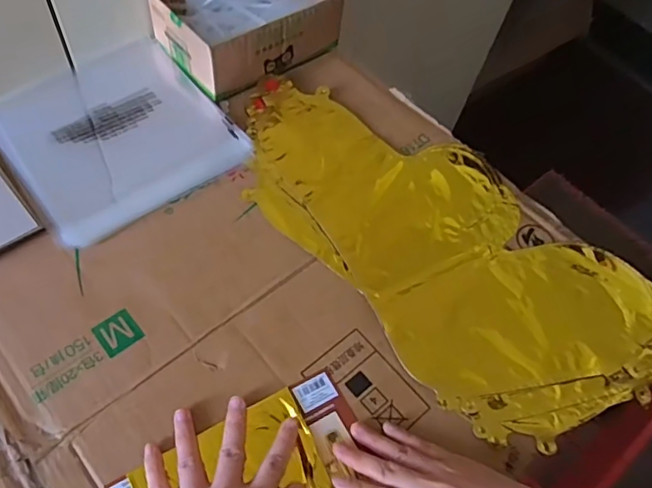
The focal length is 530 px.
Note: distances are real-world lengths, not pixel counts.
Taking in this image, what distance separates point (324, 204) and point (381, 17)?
1134 mm

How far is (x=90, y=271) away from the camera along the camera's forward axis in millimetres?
461

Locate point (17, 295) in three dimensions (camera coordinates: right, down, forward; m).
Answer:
(-0.270, 0.045, 0.440)

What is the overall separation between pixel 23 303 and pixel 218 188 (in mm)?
209

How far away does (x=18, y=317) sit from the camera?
42.9 centimetres

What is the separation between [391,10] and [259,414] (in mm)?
1318

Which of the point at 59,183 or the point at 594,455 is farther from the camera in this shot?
the point at 594,455

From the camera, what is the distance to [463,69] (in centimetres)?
146.2

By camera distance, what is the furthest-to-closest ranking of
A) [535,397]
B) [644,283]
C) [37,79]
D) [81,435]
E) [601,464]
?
[601,464]
[37,79]
[644,283]
[535,397]
[81,435]

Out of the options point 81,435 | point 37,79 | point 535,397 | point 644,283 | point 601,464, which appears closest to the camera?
point 81,435

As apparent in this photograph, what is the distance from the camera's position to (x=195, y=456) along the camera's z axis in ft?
1.253

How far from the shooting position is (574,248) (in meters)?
0.550

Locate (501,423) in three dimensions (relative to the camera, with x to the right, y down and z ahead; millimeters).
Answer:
(142, 149, 439)

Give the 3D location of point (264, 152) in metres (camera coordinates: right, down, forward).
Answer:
(-0.068, -0.095, 0.563)

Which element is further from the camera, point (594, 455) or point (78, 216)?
point (594, 455)

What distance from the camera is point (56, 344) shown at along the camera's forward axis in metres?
0.422

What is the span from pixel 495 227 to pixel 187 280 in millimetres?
309

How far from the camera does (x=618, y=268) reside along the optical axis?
540mm

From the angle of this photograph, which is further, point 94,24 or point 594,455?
point 594,455

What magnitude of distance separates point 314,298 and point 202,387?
12.6 centimetres

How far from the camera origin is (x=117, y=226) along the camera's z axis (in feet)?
1.623

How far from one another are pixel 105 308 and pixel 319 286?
0.190 metres

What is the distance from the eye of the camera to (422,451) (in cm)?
40.2
